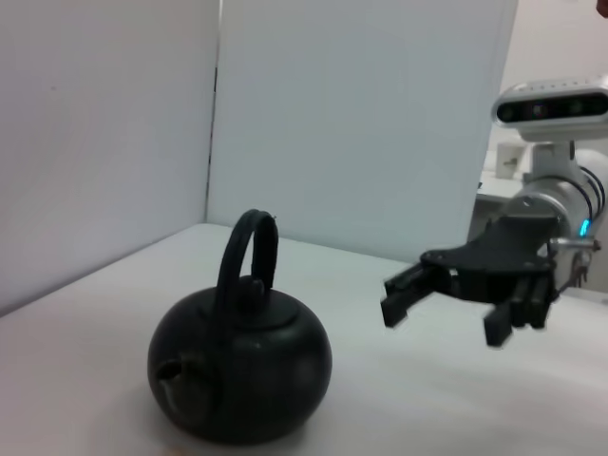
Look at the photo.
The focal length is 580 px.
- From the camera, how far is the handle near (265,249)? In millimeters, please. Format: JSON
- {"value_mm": 443}
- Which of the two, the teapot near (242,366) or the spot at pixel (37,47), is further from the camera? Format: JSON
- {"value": "spot at pixel (37,47)"}
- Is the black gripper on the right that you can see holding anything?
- No, its jaws are open and empty.
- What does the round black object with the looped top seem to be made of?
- It looks like dark ceramic or coated metal.
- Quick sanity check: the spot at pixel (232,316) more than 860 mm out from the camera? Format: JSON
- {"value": false}
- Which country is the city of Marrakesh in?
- Morocco
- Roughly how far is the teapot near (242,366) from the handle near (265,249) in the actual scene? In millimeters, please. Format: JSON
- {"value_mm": 101}
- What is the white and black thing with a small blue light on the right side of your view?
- It is a robot arm with a gripper and a camera mounted on it.
